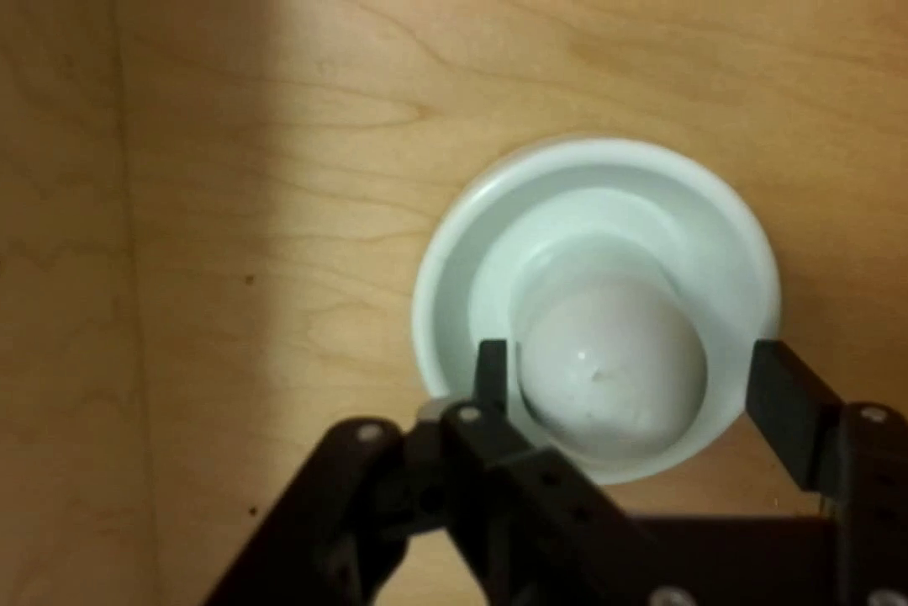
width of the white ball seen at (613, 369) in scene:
4.0 centimeters.
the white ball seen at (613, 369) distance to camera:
12.6 centimeters.
